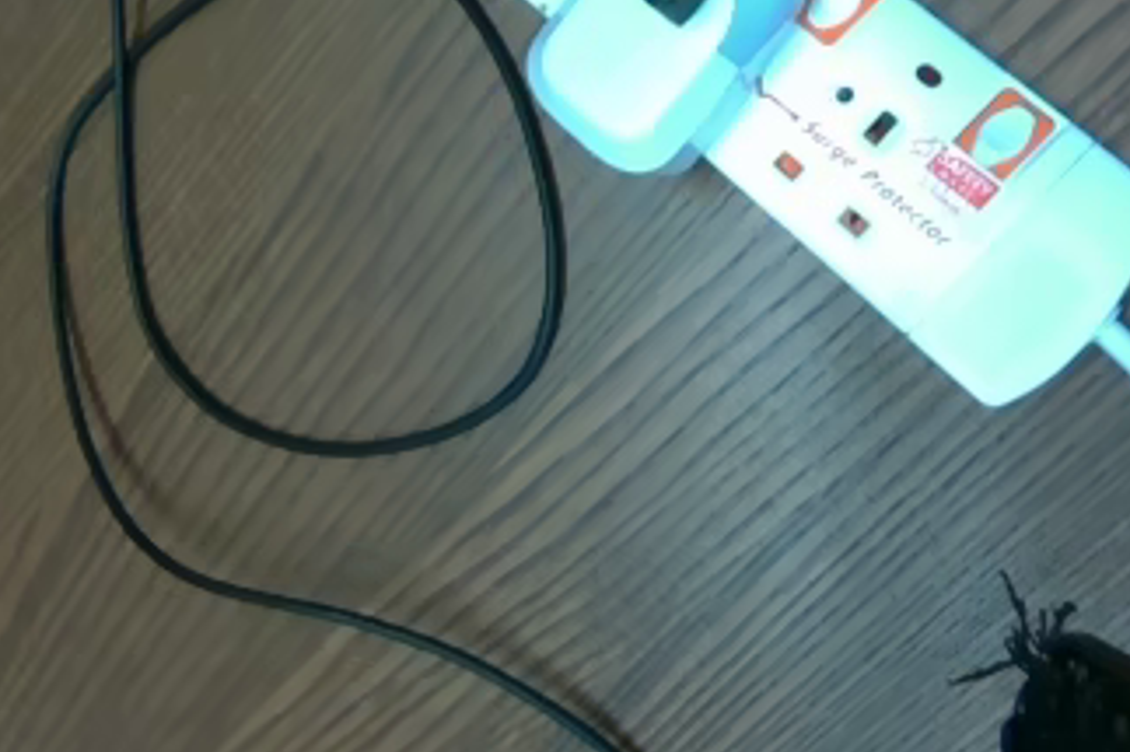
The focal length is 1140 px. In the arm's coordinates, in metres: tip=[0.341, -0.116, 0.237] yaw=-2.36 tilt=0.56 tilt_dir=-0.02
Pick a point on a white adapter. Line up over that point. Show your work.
White adapter: at (956, 201)
Going straight down, the gripper lands at: (829, 370)
Gap right in the image: about 0.032 m
Gap up in the image: about 0.047 m
Image right, in the arm's axes = (cos(yaw), sin(yaw)) = (cos(-2.36), sin(-2.36)) = (-0.710, -0.704)
Image up, in the arm's axes = (-sin(yaw), cos(yaw)) = (0.704, -0.710)
Move = gap right * image right + gap up * image up = 0.032 * (-0.710, -0.704) + 0.047 * (0.704, -0.710) = (0.010, -0.056) m
Goal = tip + move = (0.341, -0.116) + (0.010, -0.056) = (0.351, -0.172) m
Distance to move = sqrt(0.010^2 + (-0.056)^2) = 0.057 m
Lined up before moving (within 0.02 m)? 0.057 >= 0.02, so no
